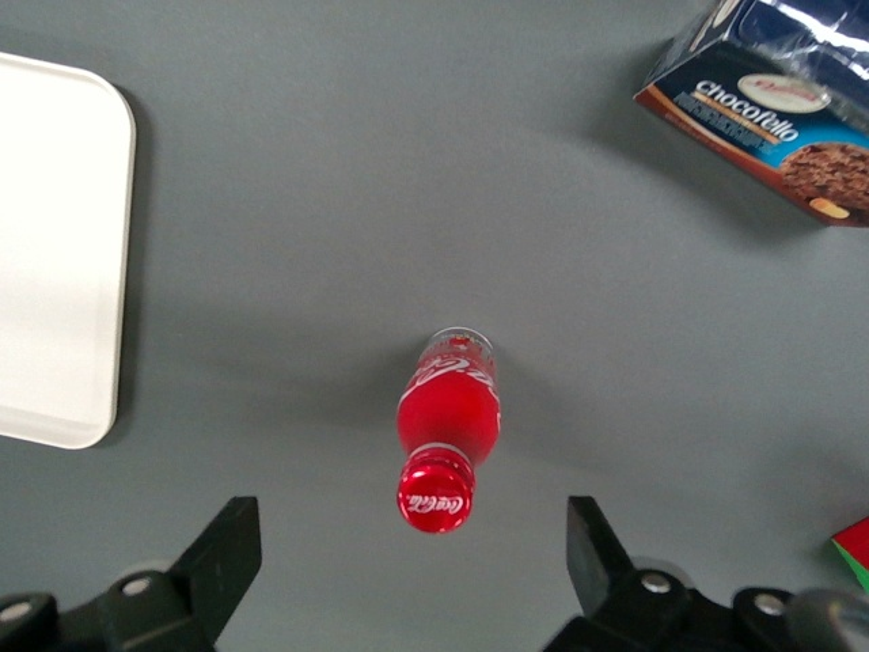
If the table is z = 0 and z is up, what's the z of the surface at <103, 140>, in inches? Its height is 0.0 in.
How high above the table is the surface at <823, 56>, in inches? It's 4.9 in up.
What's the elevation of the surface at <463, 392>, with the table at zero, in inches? It's 4.8 in up.
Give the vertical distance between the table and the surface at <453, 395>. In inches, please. Its height is 4.9 in.
